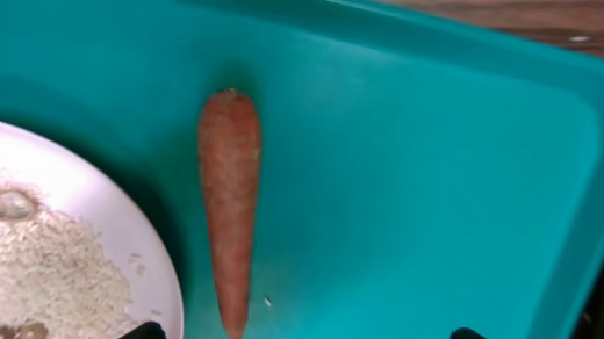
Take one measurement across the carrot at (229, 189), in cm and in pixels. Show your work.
Physical size ≈ 12.5 cm
Edge pixels: (229, 89), (229, 336)
Apparent size = 336 − 89 = 247 px
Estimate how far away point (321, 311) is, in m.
0.220
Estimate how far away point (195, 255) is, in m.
0.201
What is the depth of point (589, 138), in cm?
20.2
